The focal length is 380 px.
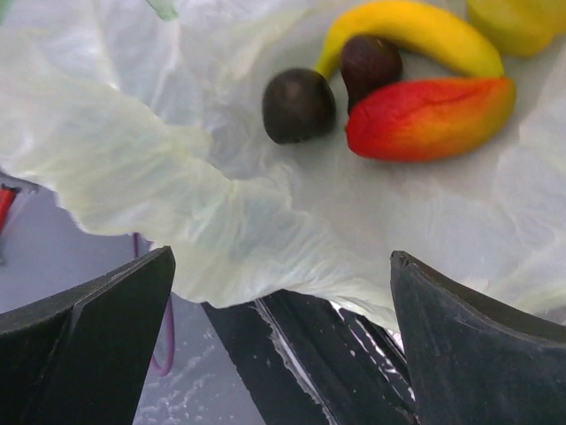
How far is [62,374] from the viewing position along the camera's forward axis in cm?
8.1

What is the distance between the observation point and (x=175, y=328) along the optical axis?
15.46 inches

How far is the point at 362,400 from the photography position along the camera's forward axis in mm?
277

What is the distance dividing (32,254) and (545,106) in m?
0.672

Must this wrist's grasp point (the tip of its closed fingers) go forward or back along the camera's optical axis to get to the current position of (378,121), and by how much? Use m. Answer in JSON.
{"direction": "forward", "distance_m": 0.123}

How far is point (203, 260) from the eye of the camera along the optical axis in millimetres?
204

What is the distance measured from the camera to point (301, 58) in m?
0.370

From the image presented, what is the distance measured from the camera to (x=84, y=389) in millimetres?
89

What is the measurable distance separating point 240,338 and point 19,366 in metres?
0.289

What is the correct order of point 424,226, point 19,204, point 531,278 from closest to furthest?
point 531,278, point 424,226, point 19,204

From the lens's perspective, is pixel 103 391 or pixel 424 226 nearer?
pixel 103 391

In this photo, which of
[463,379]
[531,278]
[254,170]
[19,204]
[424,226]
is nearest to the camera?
[463,379]

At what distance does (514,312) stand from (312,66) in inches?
12.52

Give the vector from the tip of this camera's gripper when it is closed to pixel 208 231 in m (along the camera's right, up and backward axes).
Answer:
(-0.038, 0.008, -0.056)

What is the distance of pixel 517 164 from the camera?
0.254m

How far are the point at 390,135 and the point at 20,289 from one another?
601 millimetres

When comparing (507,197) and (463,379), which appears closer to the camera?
(463,379)

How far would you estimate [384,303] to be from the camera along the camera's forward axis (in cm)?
27.7

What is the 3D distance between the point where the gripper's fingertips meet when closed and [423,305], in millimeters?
59

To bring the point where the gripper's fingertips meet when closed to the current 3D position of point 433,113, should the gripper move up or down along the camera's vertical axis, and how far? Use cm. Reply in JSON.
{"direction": "up", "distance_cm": 8.4}

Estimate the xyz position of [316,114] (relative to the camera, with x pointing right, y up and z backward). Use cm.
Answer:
(2.7, 8.0, -31.2)

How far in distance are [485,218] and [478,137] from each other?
0.181 ft

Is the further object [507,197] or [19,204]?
[19,204]

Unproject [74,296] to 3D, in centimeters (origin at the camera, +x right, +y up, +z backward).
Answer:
(-5.2, -2.1, -9.7)

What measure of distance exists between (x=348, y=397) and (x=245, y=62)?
1.048 ft

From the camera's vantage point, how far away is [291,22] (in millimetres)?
383

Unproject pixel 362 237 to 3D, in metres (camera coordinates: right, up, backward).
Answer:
(0.063, -0.020, -0.305)
